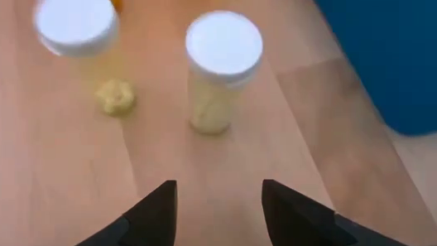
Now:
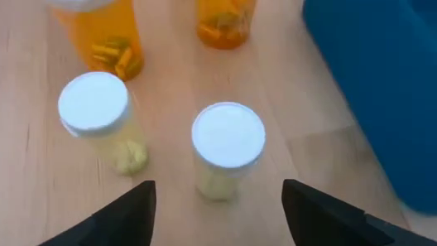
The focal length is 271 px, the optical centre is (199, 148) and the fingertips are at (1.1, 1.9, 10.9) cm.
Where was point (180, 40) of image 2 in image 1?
out of view
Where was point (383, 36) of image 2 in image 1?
out of view
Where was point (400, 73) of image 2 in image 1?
out of view
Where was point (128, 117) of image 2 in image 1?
[114, 37]
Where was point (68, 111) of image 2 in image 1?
[47, 25]
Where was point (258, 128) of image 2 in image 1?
[255, 36]
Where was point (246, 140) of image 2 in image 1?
[244, 47]
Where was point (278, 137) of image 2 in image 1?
[268, 71]
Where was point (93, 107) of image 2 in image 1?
[75, 20]
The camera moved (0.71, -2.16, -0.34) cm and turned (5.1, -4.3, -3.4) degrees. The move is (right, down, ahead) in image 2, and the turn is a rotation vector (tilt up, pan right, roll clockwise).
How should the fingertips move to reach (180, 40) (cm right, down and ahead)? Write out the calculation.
In image 1: out of view, so can't triangulate
Depth by eye ≈ 19.5 cm
Right of the camera = (x - centre x) * depth / focal length = (180 - 199) * 19.5 / 271 = -1.4 cm
Down from the camera = (y - centre y) * depth / focal length = (40 - 148) * 19.5 / 271 = -7.8 cm
Offset = (right, down, depth) - fingertips = (-1.4, -7.8, 19.5) - (1.1, 1.9, 10.9) = (-2.5, -9.7, 8.6) cm
Between the fingers? no
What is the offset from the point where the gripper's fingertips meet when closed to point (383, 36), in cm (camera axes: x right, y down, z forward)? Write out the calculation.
In image 1: out of view, so can't triangulate
Depth by eye ≈ 13.0 cm
Right of the camera ≈ 9.0 cm
Down from the camera ≈ -5.5 cm
Offset = (right, down, depth) - fingertips = (9.0, -5.5, 13.0) - (1.1, 1.9, 10.9) = (7.9, -7.4, 2.1) cm
Between the fingers? no
